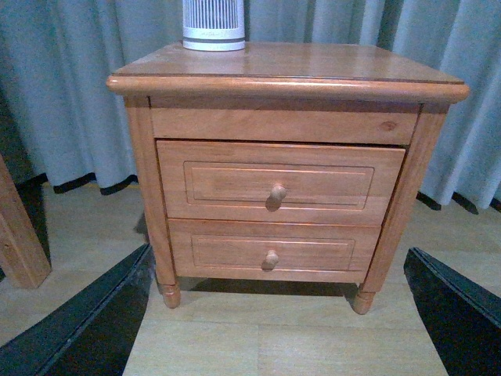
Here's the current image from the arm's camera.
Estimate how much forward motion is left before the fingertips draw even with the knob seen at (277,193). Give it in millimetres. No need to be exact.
346 mm.
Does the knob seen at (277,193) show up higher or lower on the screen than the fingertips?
Higher.
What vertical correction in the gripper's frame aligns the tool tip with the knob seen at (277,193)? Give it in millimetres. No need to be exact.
Down by 177 mm.
